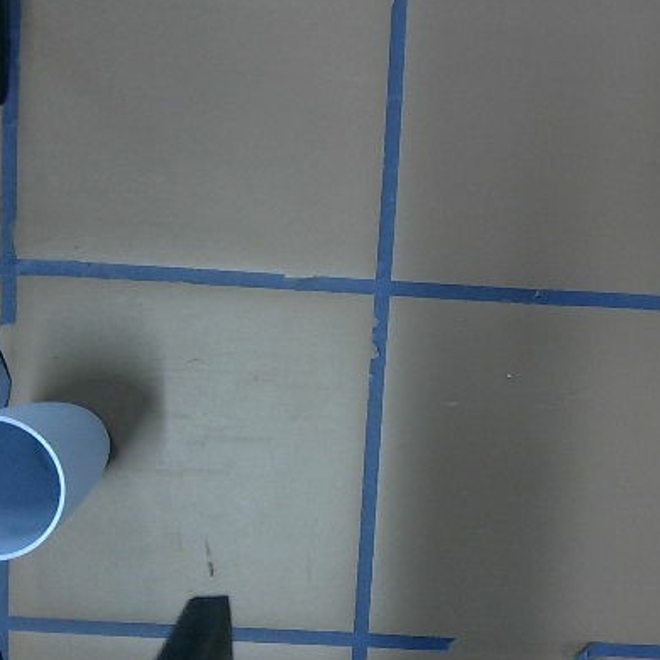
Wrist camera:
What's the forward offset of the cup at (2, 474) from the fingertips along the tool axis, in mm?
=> I'd say 310 mm.
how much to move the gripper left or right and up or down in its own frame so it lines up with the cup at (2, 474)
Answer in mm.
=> Shift 259 mm to the left and 63 mm down.
